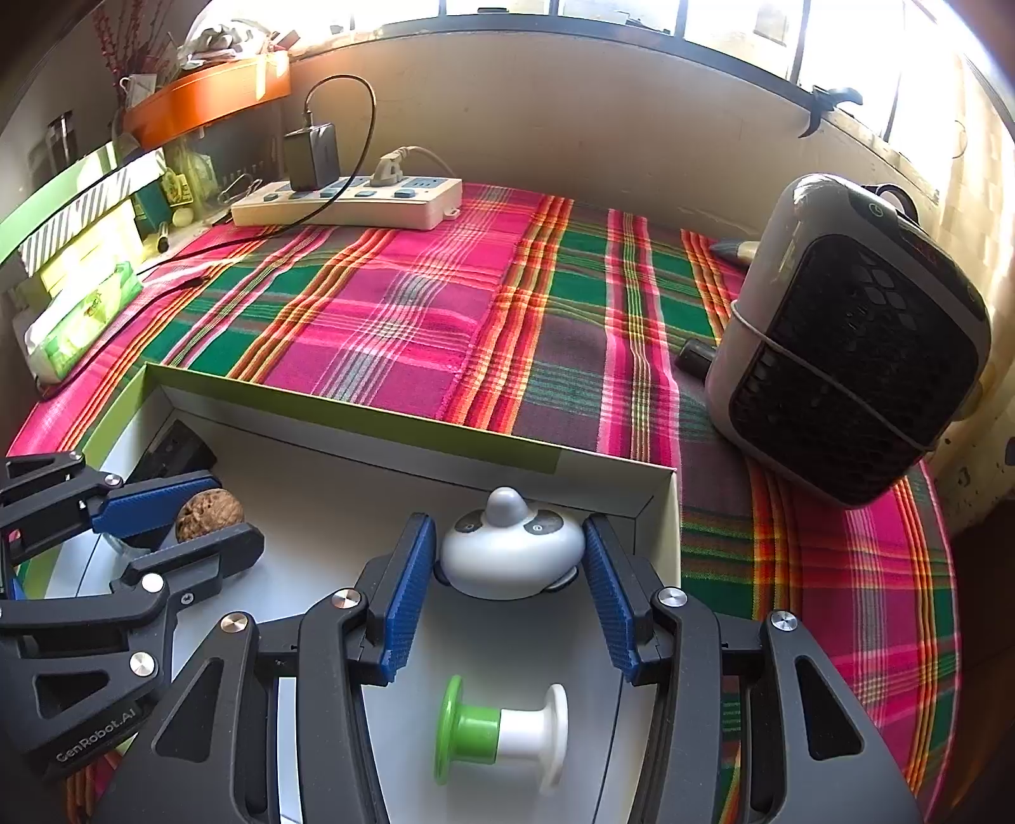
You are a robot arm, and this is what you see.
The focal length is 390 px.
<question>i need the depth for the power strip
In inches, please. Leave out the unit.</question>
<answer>11</answer>
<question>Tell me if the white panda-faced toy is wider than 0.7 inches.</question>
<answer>yes</answer>
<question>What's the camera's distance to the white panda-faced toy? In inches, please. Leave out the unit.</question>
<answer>4</answer>
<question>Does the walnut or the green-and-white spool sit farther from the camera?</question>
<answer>walnut</answer>
